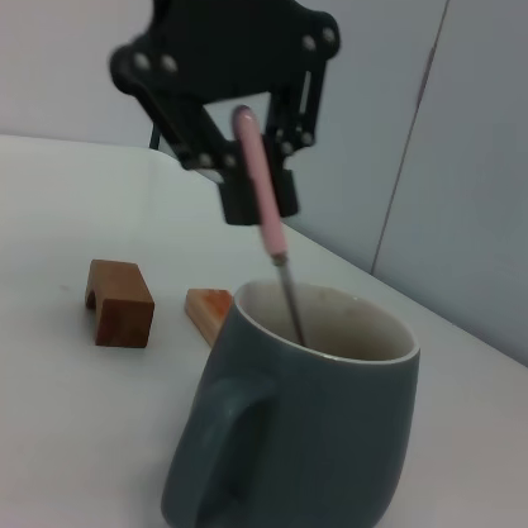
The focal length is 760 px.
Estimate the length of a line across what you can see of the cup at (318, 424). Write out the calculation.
Actual size ≈ 8.8 cm
Edges: (197, 394), (407, 446)
Size in pixels = √((407 − 197)² + (446 − 394)²) = 216 px
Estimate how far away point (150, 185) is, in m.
0.792
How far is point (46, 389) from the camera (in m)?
0.372
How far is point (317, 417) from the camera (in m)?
0.280
